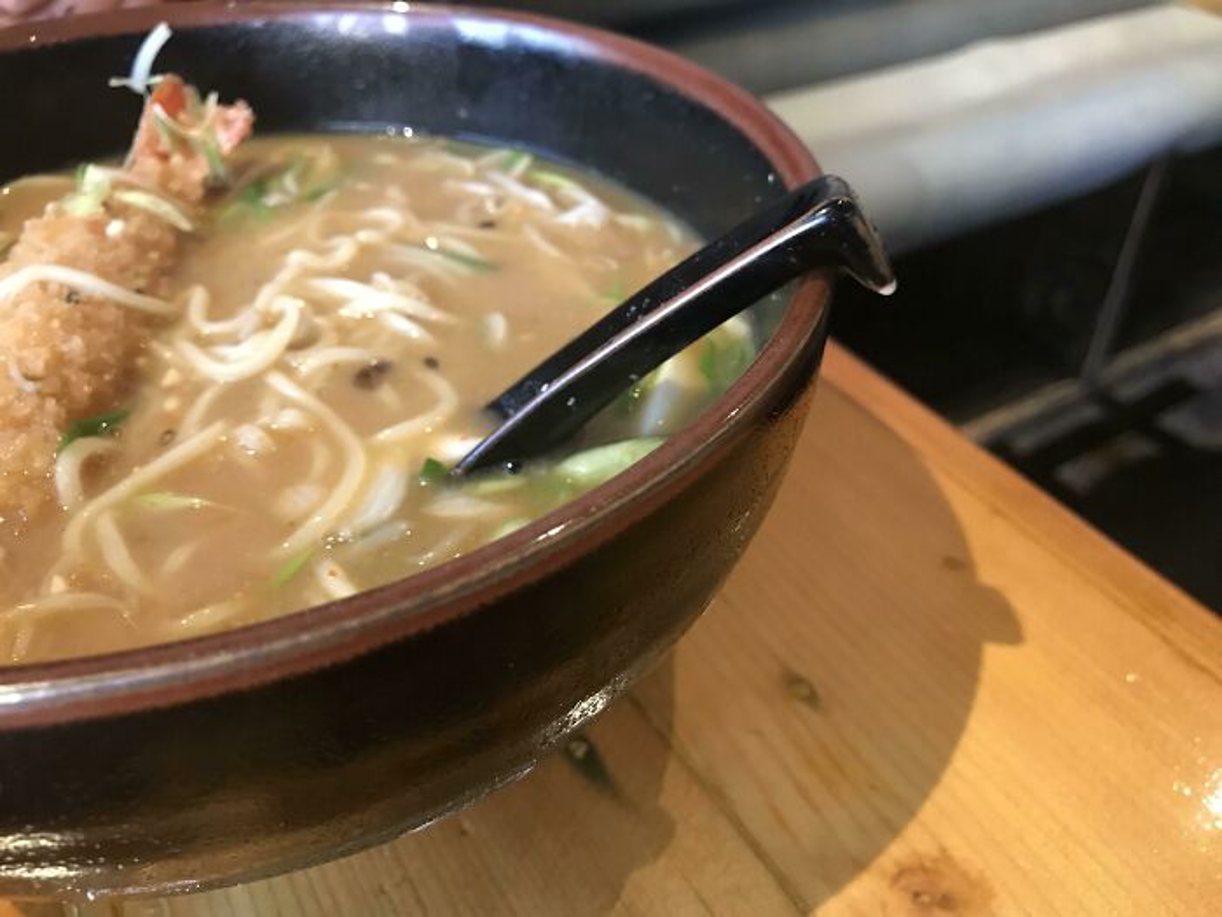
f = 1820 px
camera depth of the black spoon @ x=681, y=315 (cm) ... 35.3
